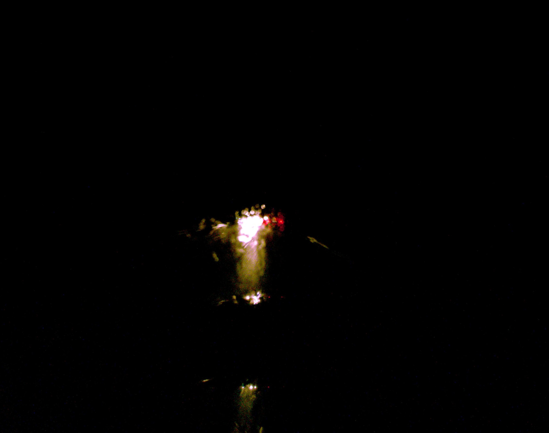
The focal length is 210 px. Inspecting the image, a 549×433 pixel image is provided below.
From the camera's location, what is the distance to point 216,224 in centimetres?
4027

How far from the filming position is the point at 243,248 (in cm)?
988

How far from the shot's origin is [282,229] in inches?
914

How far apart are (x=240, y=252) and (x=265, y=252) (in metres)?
1.10

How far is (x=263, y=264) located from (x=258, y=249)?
2.60 m

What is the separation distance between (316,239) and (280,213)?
1149cm

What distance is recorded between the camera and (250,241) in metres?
12.4

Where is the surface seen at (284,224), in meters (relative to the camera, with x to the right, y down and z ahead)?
(0.76, 1.08, 23.51)

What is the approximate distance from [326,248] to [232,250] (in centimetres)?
423

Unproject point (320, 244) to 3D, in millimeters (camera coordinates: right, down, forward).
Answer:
(2042, 1400, 9921)

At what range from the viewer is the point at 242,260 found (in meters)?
6.91

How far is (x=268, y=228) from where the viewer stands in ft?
76.7

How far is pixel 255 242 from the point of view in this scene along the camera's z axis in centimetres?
1214

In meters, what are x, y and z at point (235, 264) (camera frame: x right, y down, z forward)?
(-1.36, 1.55, 6.58)

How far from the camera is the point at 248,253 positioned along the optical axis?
8.33 meters

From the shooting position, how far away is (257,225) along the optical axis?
32591mm
